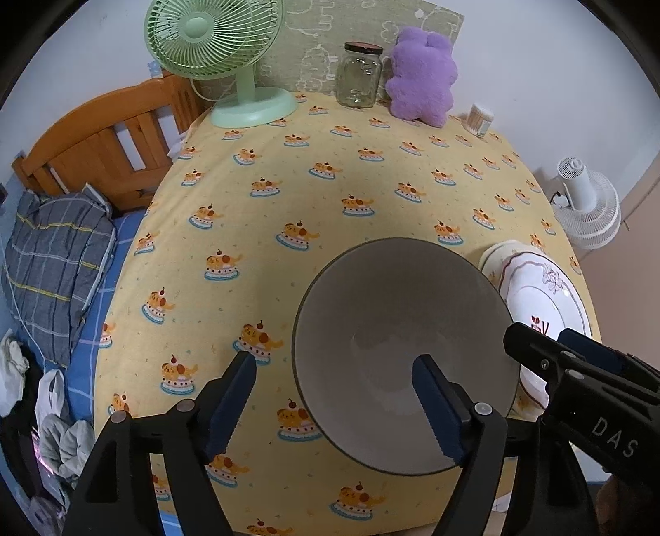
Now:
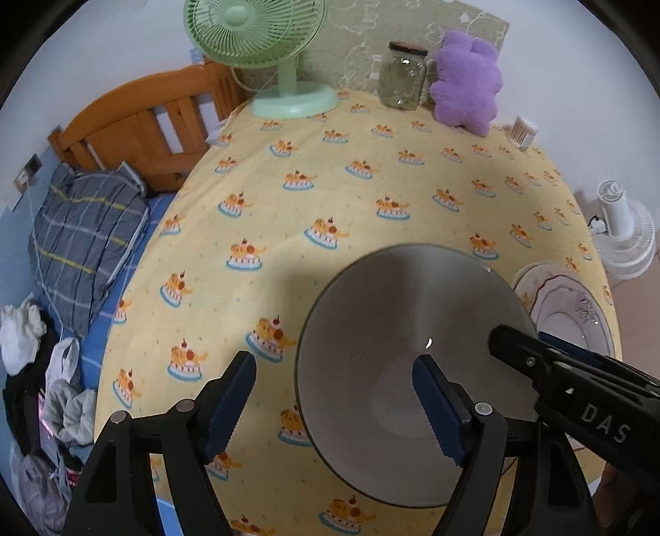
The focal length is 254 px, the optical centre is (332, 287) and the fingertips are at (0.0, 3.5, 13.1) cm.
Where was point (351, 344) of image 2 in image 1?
[335, 337]
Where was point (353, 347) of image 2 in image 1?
[338, 340]
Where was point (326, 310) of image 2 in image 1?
[312, 309]
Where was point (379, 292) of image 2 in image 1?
[355, 287]
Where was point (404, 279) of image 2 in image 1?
[381, 273]
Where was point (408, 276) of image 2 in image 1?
[385, 271]
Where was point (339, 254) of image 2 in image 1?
[311, 255]
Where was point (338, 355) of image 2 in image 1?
[326, 348]
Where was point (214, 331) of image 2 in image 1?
[201, 343]
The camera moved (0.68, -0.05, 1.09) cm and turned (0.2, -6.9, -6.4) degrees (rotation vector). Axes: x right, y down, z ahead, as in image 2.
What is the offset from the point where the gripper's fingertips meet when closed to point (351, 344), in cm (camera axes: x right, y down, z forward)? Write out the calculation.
Same point in image 1: (335, 337)
Lens distortion: small
Corrected for the turn = (335, 337) rotated by (-0.2, 6.9, 6.4) degrees = (360, 340)
Disparity in x = 360 - 351 = 9 px, too small to triangulate
Depth ≈ 12.3 cm
Right of the camera = (x - centre x) * depth / focal length = (351 - 332) * 12.3 / 254 = 0.9 cm
Down from the camera = (y - centre y) * depth / focal length = (344 - 287) * 12.3 / 254 = 2.8 cm
Offset = (right, down, depth) - fingertips = (0.9, 2.8, 12.3) - (0.0, 3.5, 13.1) = (0.9, -0.7, -0.8) cm
Between the fingers? yes
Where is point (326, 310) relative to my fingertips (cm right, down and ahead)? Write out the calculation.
Same point in image 1: (312, 309)
Lens distortion: small
Corrected for the turn = (312, 309) rotated by (-0.2, 6.9, 6.4) degrees = (340, 309)
Disparity in x = 340 - 326 = 14 px
Pixels from centre = 340 - 332 = 8 px
Depth = (focal length * move right - pixels from centre * move ahead) / disparity = (254 * 0.68 - 8 * 1.09) / 14 = (172.72 - 8.72) / 14 = 164 / 14 = 11.7 cm
Right of the camera = (x - centre x) * depth / focal length = (326 - 332) * 11.7 / 254 = -0.3 cm
Down from the camera = (y - centre y) * depth / focal length = (310 - 287) * 11.7 / 254 = 1.1 cm
Offset = (right, down, depth) - fingertips = (-0.3, 1.1, 11.7) - (0.0, 3.5, 13.1) = (-0.3, -2.4, -1.4) cm
Between the fingers? no
